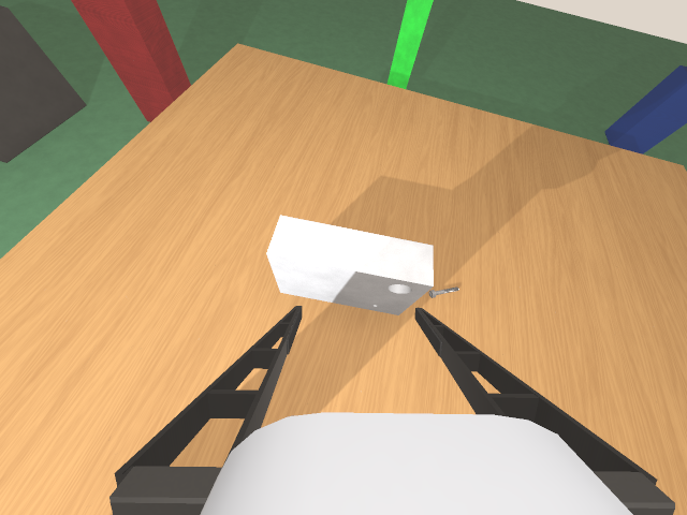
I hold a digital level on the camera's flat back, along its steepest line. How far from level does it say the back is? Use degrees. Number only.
28
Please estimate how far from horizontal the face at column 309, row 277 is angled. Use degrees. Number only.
90
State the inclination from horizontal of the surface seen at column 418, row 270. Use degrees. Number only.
0
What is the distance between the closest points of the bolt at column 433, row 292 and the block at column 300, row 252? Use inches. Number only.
1.4
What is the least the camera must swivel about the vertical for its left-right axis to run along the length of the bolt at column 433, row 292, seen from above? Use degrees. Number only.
13
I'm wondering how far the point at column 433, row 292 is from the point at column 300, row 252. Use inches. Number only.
6.9
